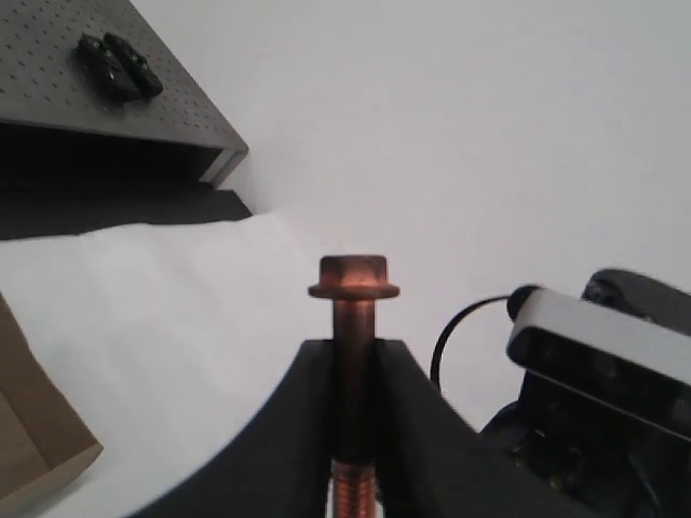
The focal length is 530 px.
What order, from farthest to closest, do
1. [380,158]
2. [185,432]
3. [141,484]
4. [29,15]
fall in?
[380,158] > [29,15] > [185,432] > [141,484]

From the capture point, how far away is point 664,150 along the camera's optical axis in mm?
621

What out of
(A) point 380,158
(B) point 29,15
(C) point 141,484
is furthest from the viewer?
(A) point 380,158

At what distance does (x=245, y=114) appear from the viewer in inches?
32.79

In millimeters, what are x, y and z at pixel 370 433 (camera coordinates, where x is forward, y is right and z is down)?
(104, 5, 38)

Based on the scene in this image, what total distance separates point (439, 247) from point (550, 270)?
0.14 metres

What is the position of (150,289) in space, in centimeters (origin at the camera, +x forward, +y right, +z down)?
(54.3, -19.9, 5.5)

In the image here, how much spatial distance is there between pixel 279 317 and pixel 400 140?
0.958 feet

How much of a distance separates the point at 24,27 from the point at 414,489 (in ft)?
2.18

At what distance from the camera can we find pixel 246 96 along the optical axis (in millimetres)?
828

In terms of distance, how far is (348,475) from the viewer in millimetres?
105

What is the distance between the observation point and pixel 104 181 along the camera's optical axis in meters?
0.61

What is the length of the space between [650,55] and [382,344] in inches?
25.71

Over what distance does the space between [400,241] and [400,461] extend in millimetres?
683

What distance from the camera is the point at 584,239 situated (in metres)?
0.66

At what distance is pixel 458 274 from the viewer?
0.72m

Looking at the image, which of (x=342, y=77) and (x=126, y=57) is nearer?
(x=126, y=57)

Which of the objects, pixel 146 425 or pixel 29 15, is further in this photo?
pixel 29 15

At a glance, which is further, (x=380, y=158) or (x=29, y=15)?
(x=380, y=158)

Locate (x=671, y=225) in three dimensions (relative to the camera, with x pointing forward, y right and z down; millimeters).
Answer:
(625, 376, -13)

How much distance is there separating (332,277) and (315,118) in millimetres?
702

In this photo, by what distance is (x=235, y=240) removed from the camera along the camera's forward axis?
73.5 cm

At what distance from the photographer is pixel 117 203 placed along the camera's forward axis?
60.4 cm
